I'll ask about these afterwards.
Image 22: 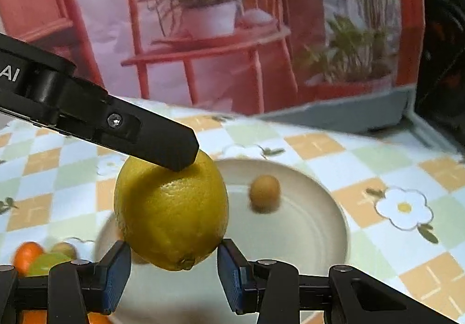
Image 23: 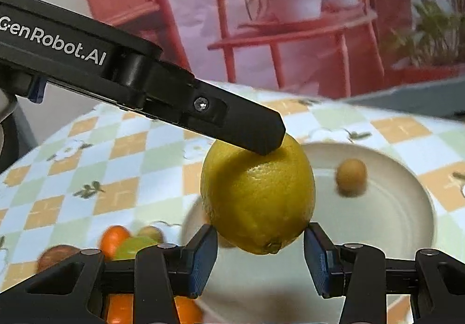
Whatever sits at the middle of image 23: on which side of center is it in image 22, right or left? left
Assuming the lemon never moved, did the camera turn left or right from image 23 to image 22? right
